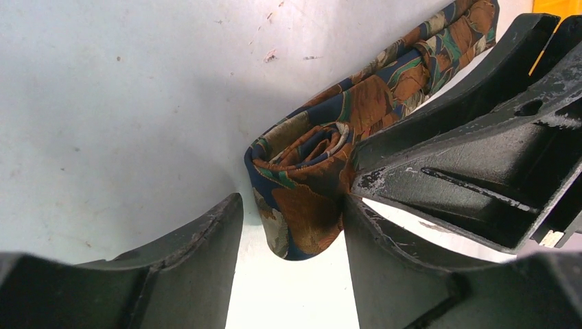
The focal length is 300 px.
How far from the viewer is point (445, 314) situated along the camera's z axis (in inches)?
2.16

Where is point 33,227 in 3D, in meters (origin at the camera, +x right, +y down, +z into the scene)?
(-0.089, 0.021, 0.100)

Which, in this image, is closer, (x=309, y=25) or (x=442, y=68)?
(x=309, y=25)

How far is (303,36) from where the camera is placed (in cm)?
17.4

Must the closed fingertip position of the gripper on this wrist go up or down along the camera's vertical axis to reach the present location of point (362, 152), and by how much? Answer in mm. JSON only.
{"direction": "up", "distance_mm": 25}

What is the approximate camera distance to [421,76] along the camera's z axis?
0.24 m

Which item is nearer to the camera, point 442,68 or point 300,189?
point 300,189

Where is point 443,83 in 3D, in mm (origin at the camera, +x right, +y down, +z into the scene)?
(144, -79, 281)

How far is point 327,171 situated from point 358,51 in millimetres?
122

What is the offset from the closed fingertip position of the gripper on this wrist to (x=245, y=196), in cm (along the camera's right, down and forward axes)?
(-2.3, -0.1, 0.8)

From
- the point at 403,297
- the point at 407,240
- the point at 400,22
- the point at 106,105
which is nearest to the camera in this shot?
the point at 403,297

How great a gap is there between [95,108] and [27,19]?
32 millimetres

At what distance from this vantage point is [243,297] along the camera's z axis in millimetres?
163

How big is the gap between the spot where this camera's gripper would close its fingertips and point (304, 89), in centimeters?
7.0

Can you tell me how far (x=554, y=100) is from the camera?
112mm

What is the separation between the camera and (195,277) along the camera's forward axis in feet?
0.28

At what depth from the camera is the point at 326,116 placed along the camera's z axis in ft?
0.59

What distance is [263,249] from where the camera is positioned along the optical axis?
17.0cm

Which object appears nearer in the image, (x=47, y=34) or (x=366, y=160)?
(x=47, y=34)

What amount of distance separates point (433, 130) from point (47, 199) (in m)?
0.18

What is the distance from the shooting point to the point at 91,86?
4.23 inches

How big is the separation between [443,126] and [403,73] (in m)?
0.08

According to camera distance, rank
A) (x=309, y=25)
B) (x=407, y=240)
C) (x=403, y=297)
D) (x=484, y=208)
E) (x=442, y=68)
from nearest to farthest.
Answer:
(x=403, y=297) → (x=407, y=240) → (x=484, y=208) → (x=309, y=25) → (x=442, y=68)

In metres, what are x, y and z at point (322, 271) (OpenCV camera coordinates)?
(0.020, 0.075, 0.207)

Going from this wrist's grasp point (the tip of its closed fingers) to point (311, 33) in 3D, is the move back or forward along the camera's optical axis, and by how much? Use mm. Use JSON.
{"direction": "forward", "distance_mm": 29}

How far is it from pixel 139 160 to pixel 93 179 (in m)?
0.02

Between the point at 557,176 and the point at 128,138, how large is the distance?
17.8cm
